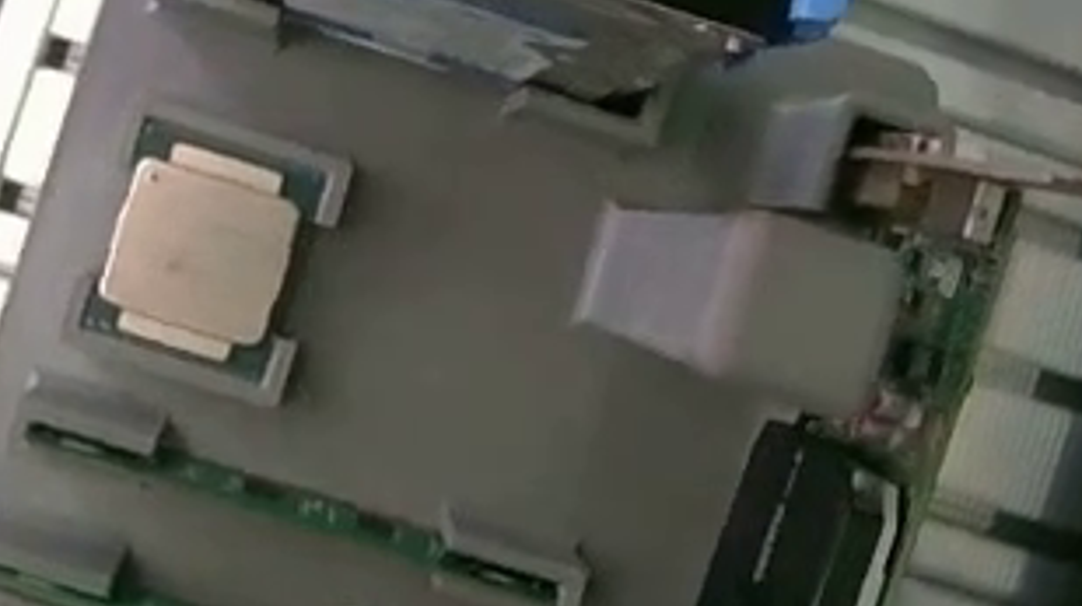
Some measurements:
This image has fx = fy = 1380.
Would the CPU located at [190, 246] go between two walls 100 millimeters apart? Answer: yes
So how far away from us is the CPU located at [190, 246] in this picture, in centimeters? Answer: I'd estimate 34.3 centimeters.
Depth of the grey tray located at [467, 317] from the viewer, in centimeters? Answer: Somewhere near 35.7 centimeters.
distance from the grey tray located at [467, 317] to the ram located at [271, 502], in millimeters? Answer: Around 68 millimeters, point to point.
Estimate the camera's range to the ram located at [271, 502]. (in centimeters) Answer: Looks like 34.0 centimeters.
